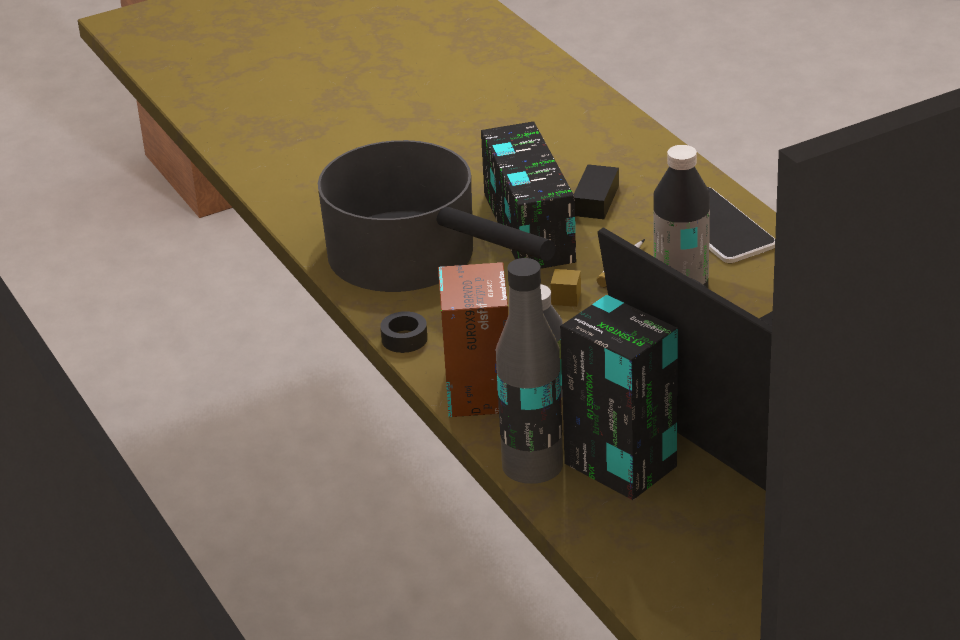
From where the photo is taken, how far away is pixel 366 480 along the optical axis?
348.0 centimetres

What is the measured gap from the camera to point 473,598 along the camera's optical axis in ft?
10.606

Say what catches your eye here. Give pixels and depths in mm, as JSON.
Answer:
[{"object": "box", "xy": [472, 335], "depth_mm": 2072}]

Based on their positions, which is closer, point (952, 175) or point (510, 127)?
point (952, 175)

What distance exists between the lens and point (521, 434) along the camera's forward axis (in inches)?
78.87

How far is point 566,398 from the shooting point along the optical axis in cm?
200.7

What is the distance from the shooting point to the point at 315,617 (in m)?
3.215

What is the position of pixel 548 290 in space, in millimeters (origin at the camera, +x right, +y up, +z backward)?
(68, 29, -2090)

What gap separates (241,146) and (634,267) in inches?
30.56

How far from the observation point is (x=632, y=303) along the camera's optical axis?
201.9cm

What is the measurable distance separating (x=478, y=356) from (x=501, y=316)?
0.172ft

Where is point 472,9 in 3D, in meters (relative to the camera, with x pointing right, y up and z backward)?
(-0.010, 0.423, -2.873)

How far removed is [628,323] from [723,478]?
0.190 meters

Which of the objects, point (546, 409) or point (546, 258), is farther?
point (546, 258)

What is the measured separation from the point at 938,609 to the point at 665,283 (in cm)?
42.4

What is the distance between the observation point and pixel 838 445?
4.974ft

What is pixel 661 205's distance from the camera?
7.277 ft

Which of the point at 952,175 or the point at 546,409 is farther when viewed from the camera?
the point at 546,409
